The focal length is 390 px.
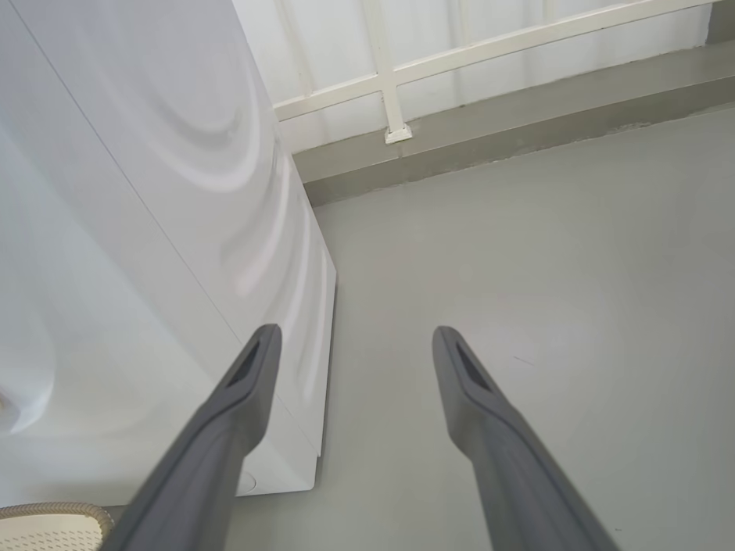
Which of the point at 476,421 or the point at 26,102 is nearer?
the point at 476,421

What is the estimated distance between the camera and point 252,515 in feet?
1.443

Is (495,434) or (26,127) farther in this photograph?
(26,127)

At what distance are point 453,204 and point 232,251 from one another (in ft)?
1.986

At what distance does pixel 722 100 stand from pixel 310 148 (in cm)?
97.6

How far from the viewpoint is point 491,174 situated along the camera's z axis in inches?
35.68

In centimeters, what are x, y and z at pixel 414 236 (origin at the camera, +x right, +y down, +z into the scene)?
(9.7, -8.1, 80.0)

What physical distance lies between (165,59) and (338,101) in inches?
26.08

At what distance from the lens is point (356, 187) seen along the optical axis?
3.154 ft

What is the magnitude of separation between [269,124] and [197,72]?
176 mm

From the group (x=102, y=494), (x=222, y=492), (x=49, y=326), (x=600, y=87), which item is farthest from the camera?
(x=600, y=87)

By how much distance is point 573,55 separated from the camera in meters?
0.976

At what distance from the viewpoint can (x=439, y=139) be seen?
3.116 feet

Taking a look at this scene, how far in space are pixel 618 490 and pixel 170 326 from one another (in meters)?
0.417

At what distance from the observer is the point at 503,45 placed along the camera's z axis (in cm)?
87.4

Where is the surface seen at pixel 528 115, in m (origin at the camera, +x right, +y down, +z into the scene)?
(0.386, -0.383, 0.927)

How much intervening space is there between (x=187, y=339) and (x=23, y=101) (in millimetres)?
167

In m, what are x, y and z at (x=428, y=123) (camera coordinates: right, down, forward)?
(0.165, -0.406, 1.030)

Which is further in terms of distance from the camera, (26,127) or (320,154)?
(320,154)

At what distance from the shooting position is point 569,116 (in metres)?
0.885

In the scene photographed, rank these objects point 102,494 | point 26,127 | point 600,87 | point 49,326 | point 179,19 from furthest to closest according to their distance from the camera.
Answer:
1. point 600,87
2. point 102,494
3. point 179,19
4. point 49,326
5. point 26,127

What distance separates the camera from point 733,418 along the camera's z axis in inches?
14.98

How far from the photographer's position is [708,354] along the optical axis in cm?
43.9
